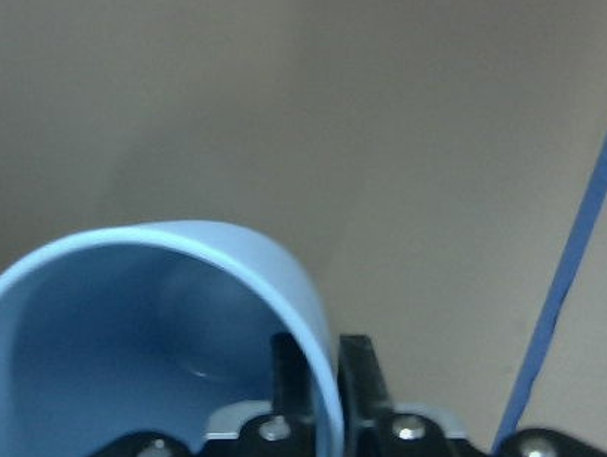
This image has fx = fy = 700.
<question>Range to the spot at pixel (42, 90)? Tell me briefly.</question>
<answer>Around 8 inches.</answer>
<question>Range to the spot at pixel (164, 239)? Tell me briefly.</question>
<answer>Around 5 inches.</answer>
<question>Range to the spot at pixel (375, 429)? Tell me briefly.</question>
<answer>Around 5 inches.</answer>
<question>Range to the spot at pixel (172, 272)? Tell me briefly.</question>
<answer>Around 9 inches.</answer>
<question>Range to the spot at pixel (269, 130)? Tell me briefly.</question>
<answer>Around 9 inches.</answer>
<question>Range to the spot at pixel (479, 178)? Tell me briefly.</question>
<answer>Around 10 inches.</answer>
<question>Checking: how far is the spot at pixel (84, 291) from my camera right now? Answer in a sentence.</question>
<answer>It's 7 inches away.</answer>
